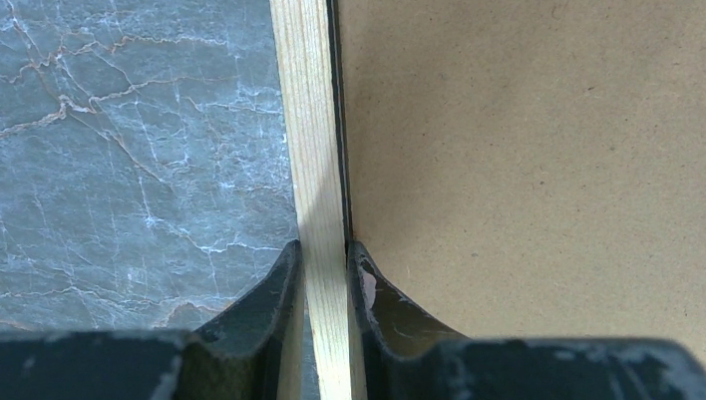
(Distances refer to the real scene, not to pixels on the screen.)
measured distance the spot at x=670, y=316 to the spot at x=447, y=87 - 0.118 m
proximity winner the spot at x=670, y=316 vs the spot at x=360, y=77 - The spot at x=360, y=77
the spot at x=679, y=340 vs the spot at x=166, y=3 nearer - The spot at x=166, y=3
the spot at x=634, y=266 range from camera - 0.154 m
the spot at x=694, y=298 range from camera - 0.156 m
